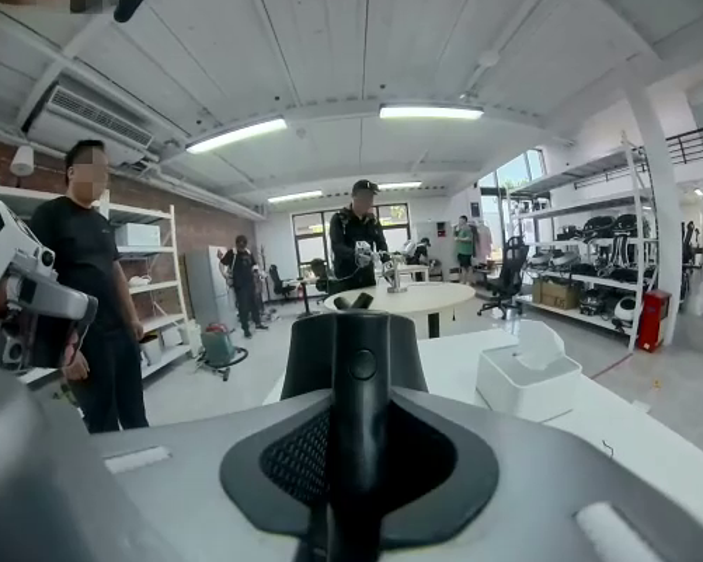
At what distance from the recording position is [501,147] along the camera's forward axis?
2.92 metres

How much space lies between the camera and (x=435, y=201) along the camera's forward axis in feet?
16.28

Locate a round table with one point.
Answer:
(400,300)

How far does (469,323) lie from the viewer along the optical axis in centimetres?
256.7

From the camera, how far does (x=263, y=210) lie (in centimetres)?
483.2

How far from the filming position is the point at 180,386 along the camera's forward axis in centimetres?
171.5

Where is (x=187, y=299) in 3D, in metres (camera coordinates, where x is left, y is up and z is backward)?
(2.714, -0.295, -3.048)

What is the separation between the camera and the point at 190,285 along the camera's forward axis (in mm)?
3065

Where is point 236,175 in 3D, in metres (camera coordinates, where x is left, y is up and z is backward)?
(2.109, 1.906, -3.409)

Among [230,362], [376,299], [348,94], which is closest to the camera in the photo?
[376,299]

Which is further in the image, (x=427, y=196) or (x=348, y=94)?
(x=427, y=196)

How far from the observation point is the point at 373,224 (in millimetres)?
1736

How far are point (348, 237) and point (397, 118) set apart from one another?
78.85 inches

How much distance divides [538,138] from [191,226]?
5865mm

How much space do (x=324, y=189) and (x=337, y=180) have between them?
54.2 centimetres

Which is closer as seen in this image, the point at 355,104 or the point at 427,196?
the point at 355,104

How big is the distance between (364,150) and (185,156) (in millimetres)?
2741

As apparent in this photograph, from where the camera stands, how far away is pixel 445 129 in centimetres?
256.5
